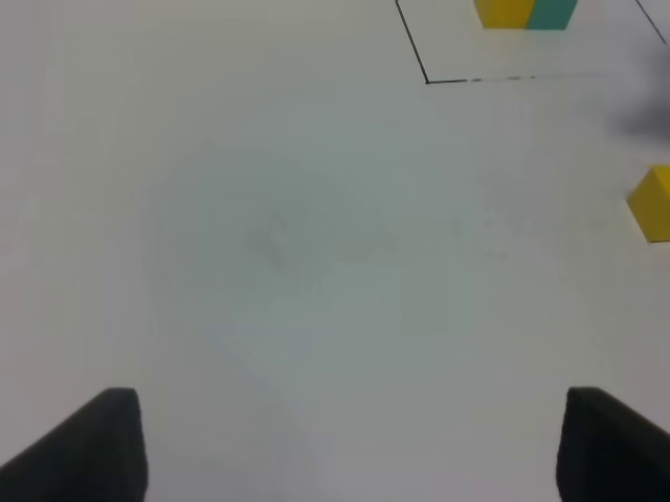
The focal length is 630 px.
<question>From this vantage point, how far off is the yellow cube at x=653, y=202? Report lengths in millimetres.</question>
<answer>431</answer>
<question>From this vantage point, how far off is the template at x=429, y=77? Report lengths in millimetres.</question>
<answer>514</answer>
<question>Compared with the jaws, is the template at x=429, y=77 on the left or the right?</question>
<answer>right</answer>
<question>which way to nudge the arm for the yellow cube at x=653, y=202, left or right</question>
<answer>right</answer>
